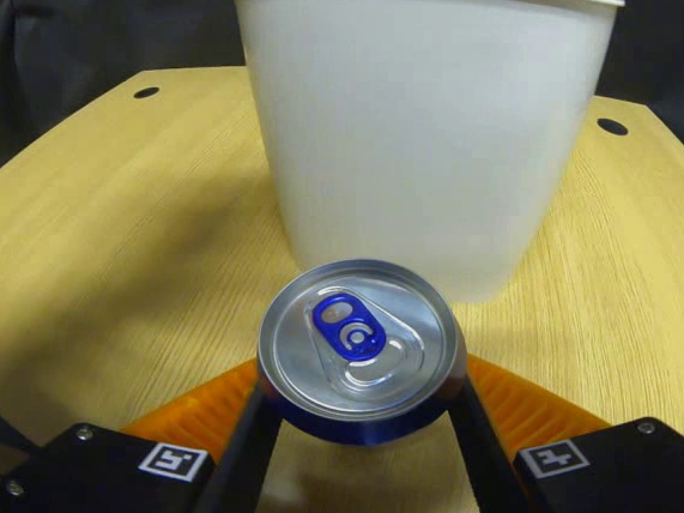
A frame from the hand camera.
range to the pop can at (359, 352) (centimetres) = 12
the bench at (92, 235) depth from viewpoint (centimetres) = 32
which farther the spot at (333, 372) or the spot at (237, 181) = spot at (237, 181)
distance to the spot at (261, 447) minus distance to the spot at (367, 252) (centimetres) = -14
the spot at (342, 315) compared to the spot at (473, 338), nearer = spot at (342, 315)
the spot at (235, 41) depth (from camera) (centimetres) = 57
